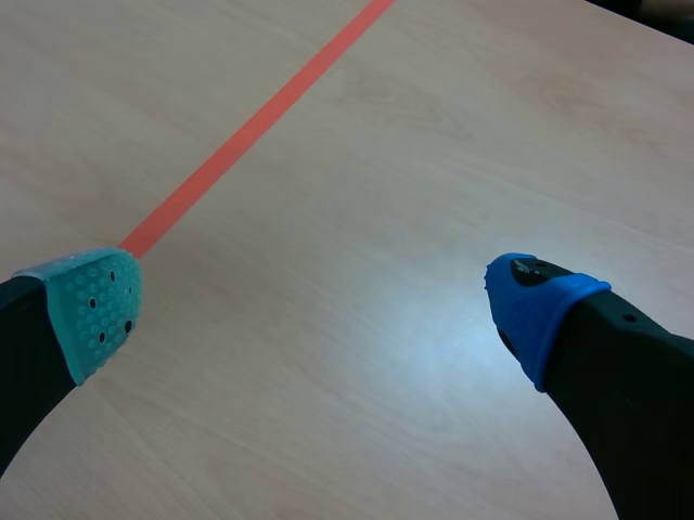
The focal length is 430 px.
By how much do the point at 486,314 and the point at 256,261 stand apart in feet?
0.573

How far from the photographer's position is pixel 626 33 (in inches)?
19.23

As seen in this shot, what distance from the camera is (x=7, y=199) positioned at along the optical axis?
12.54 inches

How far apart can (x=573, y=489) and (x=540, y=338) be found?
23.3 cm

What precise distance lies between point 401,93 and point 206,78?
0.186m

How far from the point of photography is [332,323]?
0.982 feet

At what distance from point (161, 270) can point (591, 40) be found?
1.684ft

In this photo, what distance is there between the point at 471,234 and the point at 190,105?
27.2cm

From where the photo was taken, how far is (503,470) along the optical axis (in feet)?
0.871

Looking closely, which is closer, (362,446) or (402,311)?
(362,446)

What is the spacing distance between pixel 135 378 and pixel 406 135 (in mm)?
290

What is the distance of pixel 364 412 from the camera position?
0.900 feet

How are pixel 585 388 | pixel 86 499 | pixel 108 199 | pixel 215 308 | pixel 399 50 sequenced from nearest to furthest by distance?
pixel 585 388
pixel 86 499
pixel 215 308
pixel 108 199
pixel 399 50

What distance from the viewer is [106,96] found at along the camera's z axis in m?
0.374

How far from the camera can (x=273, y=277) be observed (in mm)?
311

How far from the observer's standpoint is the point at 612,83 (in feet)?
1.461

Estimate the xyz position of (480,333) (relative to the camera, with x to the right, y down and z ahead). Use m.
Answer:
(0.092, 0.054, 0.306)

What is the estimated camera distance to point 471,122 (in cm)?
40.0

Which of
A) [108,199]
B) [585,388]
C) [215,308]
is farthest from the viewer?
[108,199]

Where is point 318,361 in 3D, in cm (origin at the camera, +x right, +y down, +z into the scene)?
(-2.4, 7.0, 28.7)

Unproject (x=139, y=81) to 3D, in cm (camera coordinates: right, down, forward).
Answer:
(-19.7, -16.2, 38.6)

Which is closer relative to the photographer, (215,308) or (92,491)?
(92,491)

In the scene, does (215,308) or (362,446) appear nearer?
(362,446)
